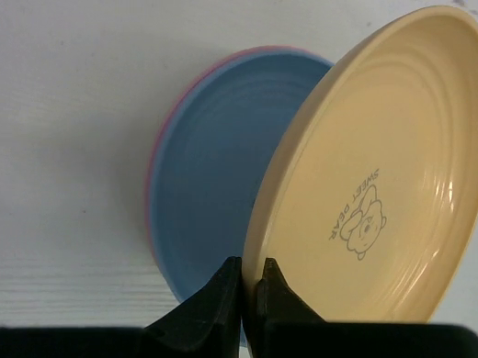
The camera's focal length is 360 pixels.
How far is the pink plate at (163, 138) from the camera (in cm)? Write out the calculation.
Actual size ≈ 15.7 cm
Opposite edges: (162, 273), (270, 49)
Size in pixels = √((270 − 162)² + (273 − 49)²) = 249 px
Distance from the camera = focal length × actual size ÷ size in pixels = 360 × 15.7 ÷ 249 = 22.7 cm
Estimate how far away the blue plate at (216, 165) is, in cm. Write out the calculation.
Actual size ≈ 15.9 cm
Opposite edges: (162, 272), (271, 47)
Size in pixels = √((271 − 162)² + (272 − 47)²) = 250 px
Distance from the camera = focal length × actual size ÷ size in pixels = 360 × 15.9 ÷ 250 = 22.9 cm
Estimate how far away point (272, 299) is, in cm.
9.7
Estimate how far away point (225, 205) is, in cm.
24.9
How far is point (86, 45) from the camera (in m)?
0.206
